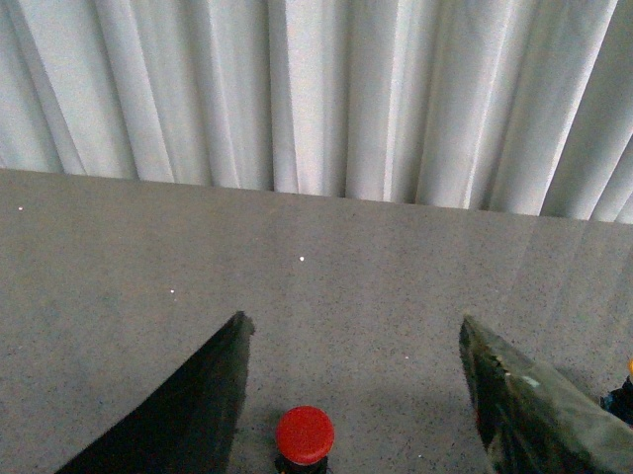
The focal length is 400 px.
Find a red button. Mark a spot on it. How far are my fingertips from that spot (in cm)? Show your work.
Where the fingertips would meet: at (350, 325), depth ≈ 10.2 cm
Red button: at (304, 435), depth ≈ 25.4 cm
Ahead = object depth - fingertip depth = 25.4 - 10.2 = 15.2 cm
Right of the fingertips ≈ -1.7 cm
Down from the fingertips ≈ 10.4 cm
Total distance = sqrt(ahead^2 + right^2 + down^2) = sqrt(15.2^2 + (-1.7)^2 + 10.4^2) = 18.5 cm
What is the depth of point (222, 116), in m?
0.67
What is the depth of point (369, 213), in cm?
68.0
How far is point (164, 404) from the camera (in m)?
0.07
